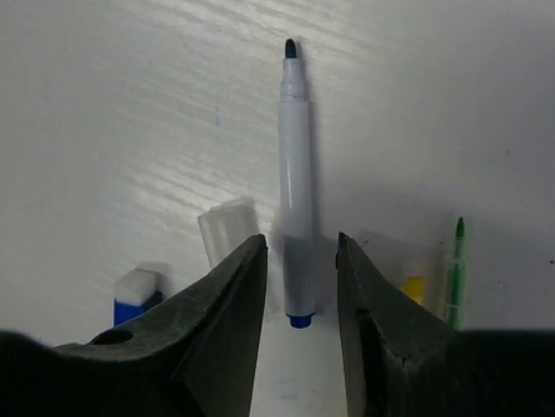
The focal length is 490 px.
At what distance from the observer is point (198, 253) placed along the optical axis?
166mm

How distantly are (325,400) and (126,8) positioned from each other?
142 mm

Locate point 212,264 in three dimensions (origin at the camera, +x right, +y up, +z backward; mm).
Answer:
(-21, -18, -165)

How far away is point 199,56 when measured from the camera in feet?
0.48

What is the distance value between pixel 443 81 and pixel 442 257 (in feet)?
0.17

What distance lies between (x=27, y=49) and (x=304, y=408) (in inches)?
5.94

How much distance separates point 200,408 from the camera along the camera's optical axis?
78mm

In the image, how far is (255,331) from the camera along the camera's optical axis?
14.1 cm

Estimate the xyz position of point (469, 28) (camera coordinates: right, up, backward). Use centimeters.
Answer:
(5.2, 4.9, -12.7)

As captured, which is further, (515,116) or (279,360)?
(279,360)

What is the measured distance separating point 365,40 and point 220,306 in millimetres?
84

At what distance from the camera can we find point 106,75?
0.16m

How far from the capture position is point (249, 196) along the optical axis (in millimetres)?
156

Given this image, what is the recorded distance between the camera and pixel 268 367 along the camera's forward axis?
6.72 inches

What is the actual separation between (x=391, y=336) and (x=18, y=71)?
0.492ft

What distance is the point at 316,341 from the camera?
0.16 meters

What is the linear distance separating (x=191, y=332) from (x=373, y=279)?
0.04 metres

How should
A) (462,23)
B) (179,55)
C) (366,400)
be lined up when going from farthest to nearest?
(179,55) → (462,23) → (366,400)

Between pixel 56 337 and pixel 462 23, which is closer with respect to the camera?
pixel 462 23

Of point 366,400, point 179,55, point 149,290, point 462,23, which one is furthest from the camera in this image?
point 149,290

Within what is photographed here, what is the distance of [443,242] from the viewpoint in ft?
0.47

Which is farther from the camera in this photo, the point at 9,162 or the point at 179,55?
the point at 9,162

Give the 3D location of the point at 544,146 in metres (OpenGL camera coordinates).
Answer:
(0.074, 0.017, -0.130)
